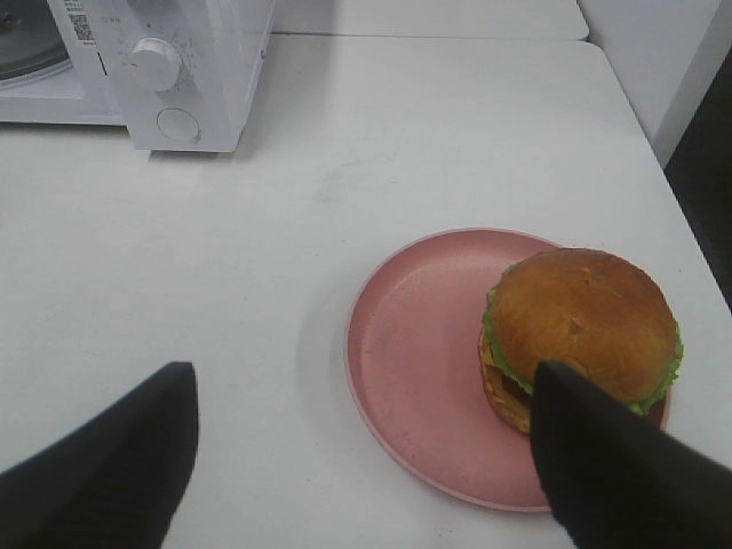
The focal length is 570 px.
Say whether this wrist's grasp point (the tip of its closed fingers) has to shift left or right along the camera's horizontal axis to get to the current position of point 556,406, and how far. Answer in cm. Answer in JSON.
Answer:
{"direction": "right", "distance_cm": 3.5}

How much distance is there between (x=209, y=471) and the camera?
344 millimetres

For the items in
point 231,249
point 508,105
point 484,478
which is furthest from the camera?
point 508,105

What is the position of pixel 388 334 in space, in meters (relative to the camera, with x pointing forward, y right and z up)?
(0.397, 0.015, -0.058)

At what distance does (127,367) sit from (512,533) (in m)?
0.265

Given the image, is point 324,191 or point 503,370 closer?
point 503,370

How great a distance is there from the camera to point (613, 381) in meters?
0.279

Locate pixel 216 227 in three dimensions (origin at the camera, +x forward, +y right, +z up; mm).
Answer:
(477, -125, 21)

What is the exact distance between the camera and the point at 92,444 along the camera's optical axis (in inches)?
3.26

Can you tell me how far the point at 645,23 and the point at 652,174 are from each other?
6.60 inches

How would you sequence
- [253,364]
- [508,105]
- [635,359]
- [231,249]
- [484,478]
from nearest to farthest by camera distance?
1. [635,359]
2. [484,478]
3. [253,364]
4. [231,249]
5. [508,105]

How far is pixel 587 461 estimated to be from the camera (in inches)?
3.82

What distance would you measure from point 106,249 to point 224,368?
6.10 inches

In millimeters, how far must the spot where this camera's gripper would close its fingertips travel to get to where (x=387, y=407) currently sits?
251

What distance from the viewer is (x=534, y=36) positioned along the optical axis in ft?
2.229

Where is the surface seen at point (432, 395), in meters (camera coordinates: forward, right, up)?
(0.369, 0.043, -0.093)

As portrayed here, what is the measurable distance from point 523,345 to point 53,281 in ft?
1.148

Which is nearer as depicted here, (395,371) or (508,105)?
(395,371)

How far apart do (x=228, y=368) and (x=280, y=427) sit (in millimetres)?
58

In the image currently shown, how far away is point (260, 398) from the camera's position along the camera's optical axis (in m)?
0.374

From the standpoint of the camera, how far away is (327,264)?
1.475 ft

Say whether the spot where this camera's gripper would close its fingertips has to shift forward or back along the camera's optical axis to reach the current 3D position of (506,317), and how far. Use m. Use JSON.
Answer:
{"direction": "forward", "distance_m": 0.191}

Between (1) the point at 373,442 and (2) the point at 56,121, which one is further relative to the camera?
(2) the point at 56,121

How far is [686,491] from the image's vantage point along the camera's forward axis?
0.238 ft

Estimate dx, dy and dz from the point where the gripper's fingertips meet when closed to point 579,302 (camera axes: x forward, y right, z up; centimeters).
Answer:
(17.3, 10.9, 0.5)

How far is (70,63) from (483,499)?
54.3 cm

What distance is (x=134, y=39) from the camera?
17.22 inches
